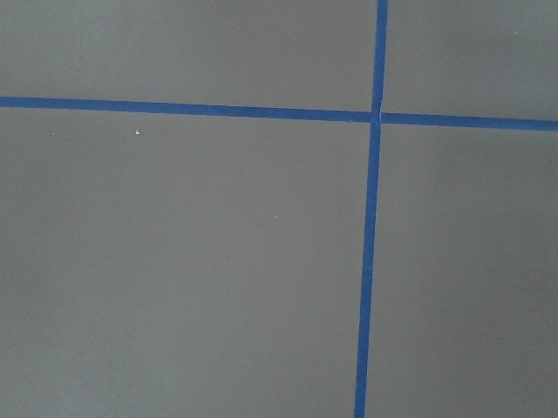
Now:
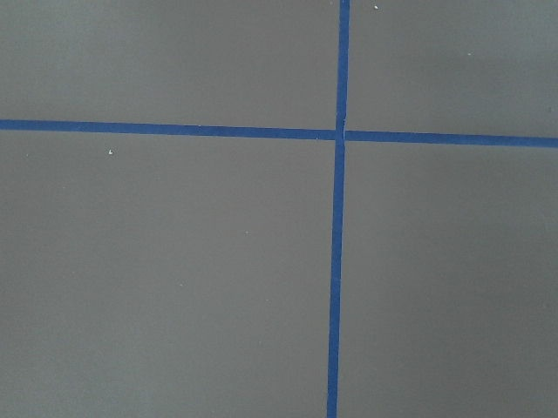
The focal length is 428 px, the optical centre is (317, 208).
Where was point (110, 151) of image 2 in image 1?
[137, 132]
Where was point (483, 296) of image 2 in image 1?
[522, 289]
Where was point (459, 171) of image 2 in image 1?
[500, 158]
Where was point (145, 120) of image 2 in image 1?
[173, 99]
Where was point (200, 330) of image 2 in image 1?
[228, 316]
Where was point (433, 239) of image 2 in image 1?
[471, 228]
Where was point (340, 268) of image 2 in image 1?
[373, 257]
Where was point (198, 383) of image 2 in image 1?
[224, 370]
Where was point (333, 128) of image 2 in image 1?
[368, 110]
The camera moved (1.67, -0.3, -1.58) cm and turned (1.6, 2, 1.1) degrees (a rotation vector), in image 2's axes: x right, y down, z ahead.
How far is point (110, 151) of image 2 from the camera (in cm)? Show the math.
Match in image 1: (137, 132)
Lens distortion: small
With the camera's turn undone = (137, 132) rotated by (-1.6, -2, -1.1) degrees = (119, 147)
Shift in x = 119 − 110 = 9 px, too small to triangulate
Depth by eye ≈ 41.1 cm
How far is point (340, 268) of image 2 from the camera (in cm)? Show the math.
Match in image 1: (373, 257)
Lens distortion: small
With the camera's turn undone = (373, 257) rotated by (-1.6, -2, -1.1) degrees = (359, 268)
Shift in x = 359 − 340 = 19 px
Pixels from centre = 359 − 317 = 42 px
Depth = (focal length × move right − pixels from centre × move ahead) / shift = (428 × 1.67 − 42 × (-1.58)) / 19 = (714.76 − (-66.36)) / 19 = 781.12 / 19 = 41.1 cm
